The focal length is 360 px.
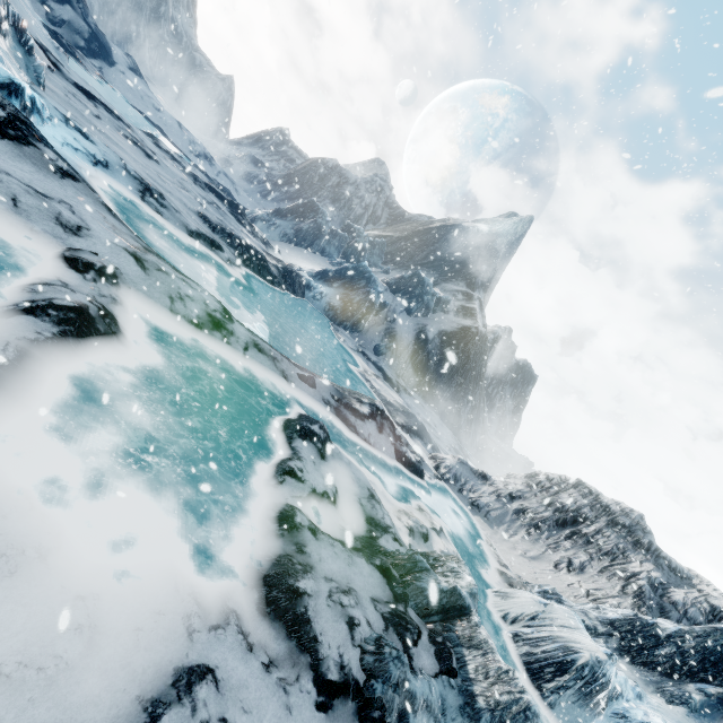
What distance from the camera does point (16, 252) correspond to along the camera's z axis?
5707 mm

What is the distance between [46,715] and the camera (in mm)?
2229

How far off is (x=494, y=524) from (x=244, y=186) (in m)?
84.9

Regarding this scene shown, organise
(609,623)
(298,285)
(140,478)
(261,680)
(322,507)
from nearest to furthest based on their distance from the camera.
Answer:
(261,680), (140,478), (322,507), (609,623), (298,285)

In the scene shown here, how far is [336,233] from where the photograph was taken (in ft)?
152

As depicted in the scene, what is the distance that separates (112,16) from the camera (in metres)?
72.1

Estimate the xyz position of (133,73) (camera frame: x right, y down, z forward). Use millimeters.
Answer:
(-31642, -39964, 50250)

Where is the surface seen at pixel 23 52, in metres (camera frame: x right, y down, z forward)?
(-11.86, -10.83, 12.67)

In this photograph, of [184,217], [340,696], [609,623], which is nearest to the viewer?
[340,696]

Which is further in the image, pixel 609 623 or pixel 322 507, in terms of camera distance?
pixel 609 623

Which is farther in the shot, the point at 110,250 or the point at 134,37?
the point at 134,37

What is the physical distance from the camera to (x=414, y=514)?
9.80 metres

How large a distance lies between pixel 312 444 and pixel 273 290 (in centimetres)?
1520

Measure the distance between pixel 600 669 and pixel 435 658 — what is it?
6.05 meters

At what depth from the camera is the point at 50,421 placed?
13.1 feet

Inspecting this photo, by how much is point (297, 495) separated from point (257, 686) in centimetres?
305

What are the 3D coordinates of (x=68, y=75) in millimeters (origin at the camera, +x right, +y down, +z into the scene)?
(-15129, -14779, 18656)

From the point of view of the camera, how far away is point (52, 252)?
20.6ft

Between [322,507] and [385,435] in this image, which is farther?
[385,435]

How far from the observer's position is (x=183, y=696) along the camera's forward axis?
8.95ft

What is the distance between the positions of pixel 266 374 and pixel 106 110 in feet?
67.1

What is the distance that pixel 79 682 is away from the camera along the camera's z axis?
247 centimetres

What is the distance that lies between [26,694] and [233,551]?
7.51 ft
